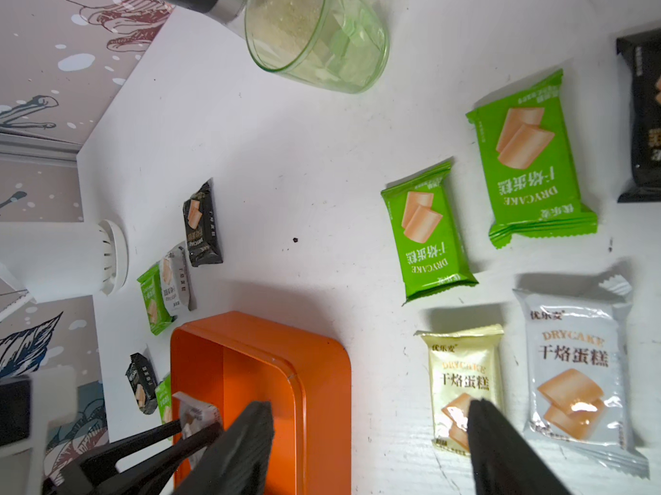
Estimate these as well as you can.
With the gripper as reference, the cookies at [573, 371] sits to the right.
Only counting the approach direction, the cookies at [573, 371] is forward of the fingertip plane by 6 cm.
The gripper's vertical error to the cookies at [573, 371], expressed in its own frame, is 5 cm down.
